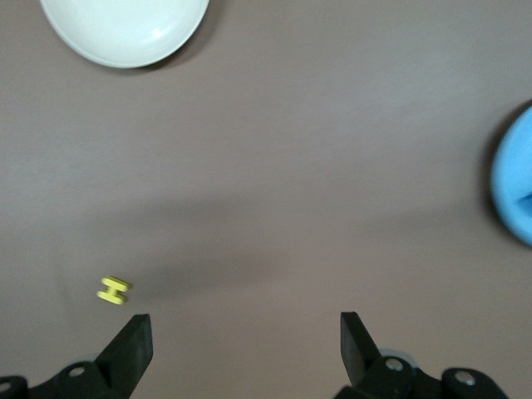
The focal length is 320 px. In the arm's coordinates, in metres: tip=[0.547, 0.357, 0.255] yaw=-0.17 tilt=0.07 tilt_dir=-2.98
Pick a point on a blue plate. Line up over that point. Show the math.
Blue plate: at (512, 161)
Going straight down, the gripper lands at: (270, 220)
Offset right in the image ≈ 0.292 m
Offset up in the image ≈ 0.072 m
Image right, in the arm's axes = (cos(yaw), sin(yaw)) = (cos(-0.17), sin(-0.17)) = (0.986, -0.169)
Image up, in the arm's axes = (-sin(yaw), cos(yaw)) = (0.169, 0.986)
Move = offset right * image right + offset up * image up = 0.292 * (0.986, -0.169) + 0.072 * (0.169, 0.986) = (0.300, 0.022) m
Goal = tip + move = (0.547, 0.357) + (0.300, 0.022) = (0.847, 0.379) m
Length of the move = sqrt(0.300^2 + 0.022^2) = 0.301 m
Lined up before moving (within 0.02 m)? 0.301 >= 0.02, so no
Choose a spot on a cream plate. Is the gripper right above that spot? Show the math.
Cream plate: at (119, 33)
Going straight down, the gripper lands at: (270, 220)
Offset right in the image ≈ -0.179 m
Offset up in the image ≈ 0.230 m
Image right, in the arm's axes = (cos(yaw), sin(yaw)) = (cos(-0.17), sin(-0.17)) = (0.986, -0.169)
Image up, in the arm's axes = (-sin(yaw), cos(yaw)) = (0.169, 0.986)
Move = offset right * image right + offset up * image up = -0.179 * (0.986, -0.169) + 0.230 * (0.169, 0.986) = (-0.138, 0.257) m
Goal = tip + move = (0.547, 0.357) + (-0.138, 0.257) = (0.409, 0.614) m
Length of the move = sqrt((-0.138)^2 + 0.257^2) = 0.292 m
Lined up (within 0.02 m)? 0.292 >= 0.02, so no
